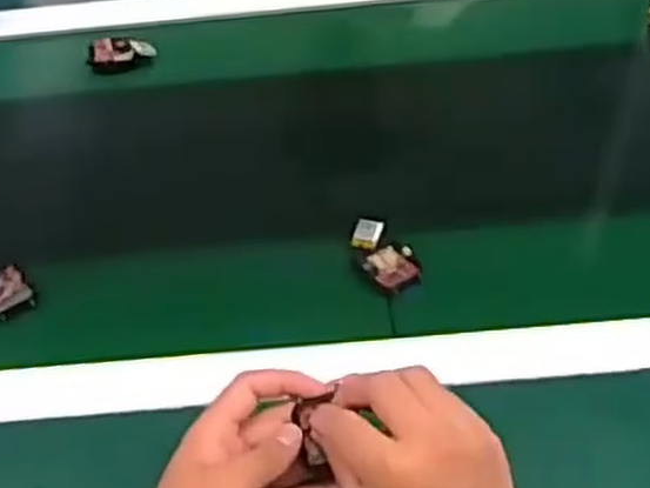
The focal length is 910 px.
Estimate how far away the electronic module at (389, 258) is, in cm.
64.5
